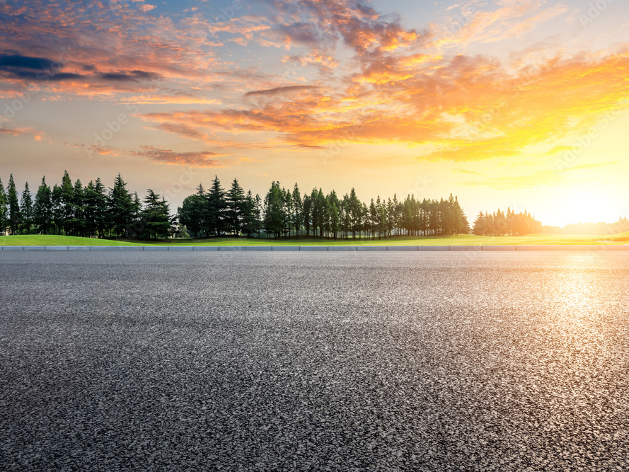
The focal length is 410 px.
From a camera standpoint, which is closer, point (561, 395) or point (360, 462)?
point (360, 462)

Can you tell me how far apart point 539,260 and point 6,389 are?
18.7 m

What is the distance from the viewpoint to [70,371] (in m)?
3.85

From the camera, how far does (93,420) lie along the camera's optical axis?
9.31 ft

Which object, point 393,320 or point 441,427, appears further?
point 393,320

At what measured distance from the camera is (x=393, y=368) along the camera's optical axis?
152 inches

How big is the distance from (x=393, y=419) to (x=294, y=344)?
2022mm

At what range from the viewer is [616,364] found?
3991mm

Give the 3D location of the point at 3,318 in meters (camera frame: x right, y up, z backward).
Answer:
(-4.71, -1.26, -6.21)

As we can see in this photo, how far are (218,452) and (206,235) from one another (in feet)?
258

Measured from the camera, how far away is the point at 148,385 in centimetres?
348

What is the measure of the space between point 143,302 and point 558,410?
6.64 m

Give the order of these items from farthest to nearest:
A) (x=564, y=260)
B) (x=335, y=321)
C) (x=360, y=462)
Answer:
(x=564, y=260) > (x=335, y=321) > (x=360, y=462)

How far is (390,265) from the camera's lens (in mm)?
15100

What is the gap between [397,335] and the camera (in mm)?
5074

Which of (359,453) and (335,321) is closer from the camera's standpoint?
(359,453)

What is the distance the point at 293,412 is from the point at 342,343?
1.85 metres

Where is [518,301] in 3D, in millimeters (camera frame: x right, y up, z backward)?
(3686, -1189, -7451)

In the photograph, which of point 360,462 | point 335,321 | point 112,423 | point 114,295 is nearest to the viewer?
point 360,462

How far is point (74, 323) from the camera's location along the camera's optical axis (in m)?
5.84

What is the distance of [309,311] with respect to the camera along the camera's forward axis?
6.60 metres

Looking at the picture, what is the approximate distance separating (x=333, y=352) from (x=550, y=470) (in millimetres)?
2377

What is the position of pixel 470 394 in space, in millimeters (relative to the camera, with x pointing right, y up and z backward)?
(1222, -1246, -3242)
